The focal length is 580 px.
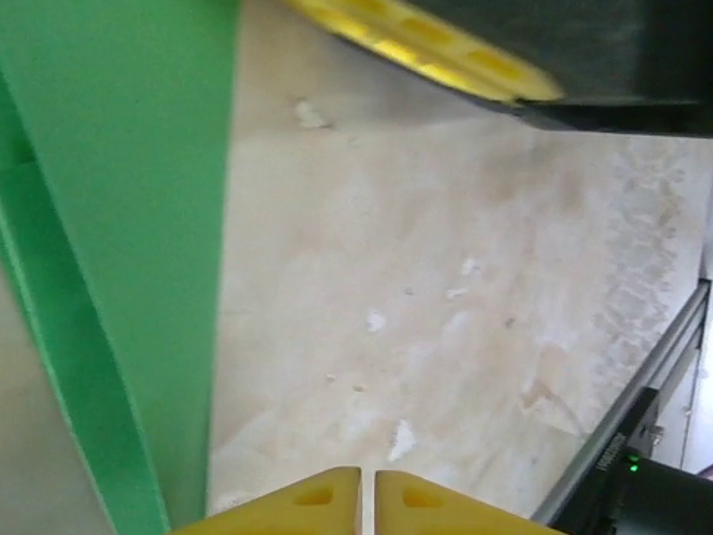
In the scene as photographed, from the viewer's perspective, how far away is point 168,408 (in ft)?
0.338

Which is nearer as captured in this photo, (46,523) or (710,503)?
(46,523)

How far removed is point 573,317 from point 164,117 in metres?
0.225

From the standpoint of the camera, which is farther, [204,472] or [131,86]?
[204,472]

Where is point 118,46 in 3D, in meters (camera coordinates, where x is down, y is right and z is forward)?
(-0.033, -0.035, 0.086)

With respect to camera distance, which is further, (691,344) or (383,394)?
(691,344)

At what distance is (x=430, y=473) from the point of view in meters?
0.186

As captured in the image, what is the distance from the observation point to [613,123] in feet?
0.349

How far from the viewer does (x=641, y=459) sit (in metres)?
0.360

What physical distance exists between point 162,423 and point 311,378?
0.039 metres

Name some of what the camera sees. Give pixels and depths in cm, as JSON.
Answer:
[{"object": "paper", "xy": [124, 193], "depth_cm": 9.1}]

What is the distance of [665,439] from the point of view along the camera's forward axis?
586 mm

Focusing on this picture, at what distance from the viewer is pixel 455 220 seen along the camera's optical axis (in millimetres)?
171

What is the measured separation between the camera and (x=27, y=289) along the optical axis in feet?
0.268

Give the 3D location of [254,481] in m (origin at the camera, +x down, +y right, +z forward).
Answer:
(0.046, -0.022, 0.124)

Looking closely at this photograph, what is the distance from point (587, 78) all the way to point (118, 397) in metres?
0.085

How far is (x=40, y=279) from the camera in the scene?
0.083 metres
